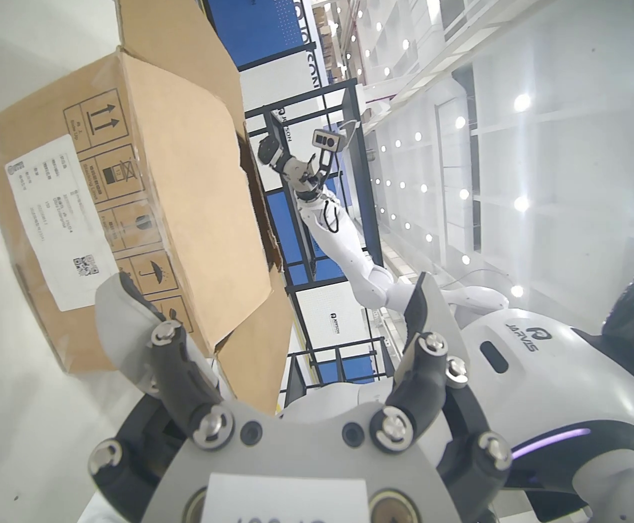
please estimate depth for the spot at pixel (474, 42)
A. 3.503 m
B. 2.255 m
A. 3.503 m
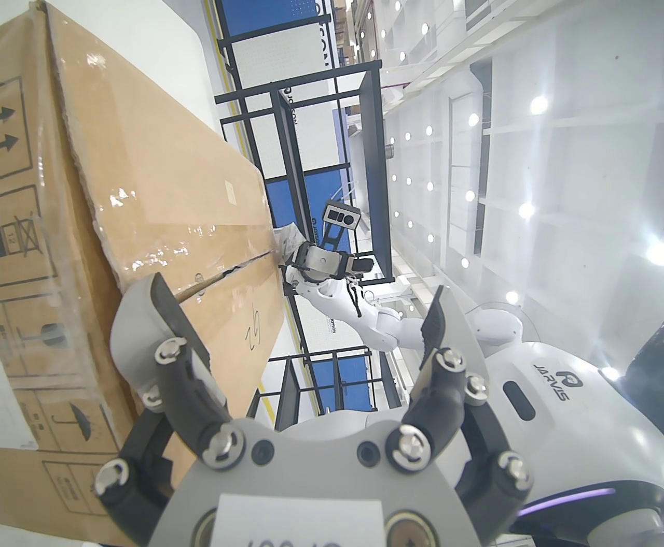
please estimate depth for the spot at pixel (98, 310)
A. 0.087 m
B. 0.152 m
A. 0.087 m
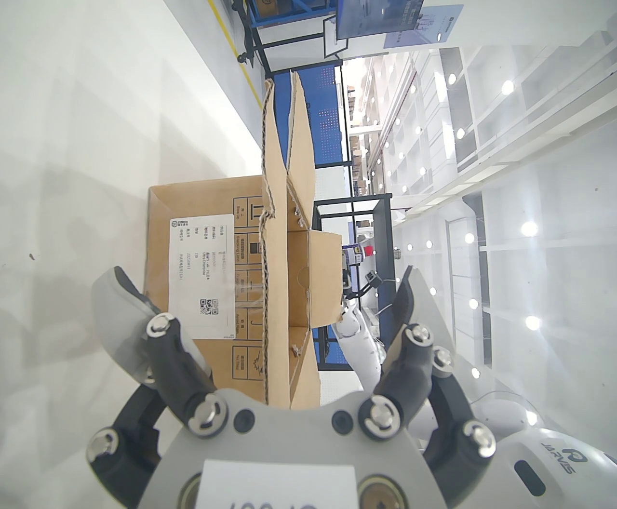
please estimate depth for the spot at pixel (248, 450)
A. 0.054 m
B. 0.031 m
A. 0.054 m
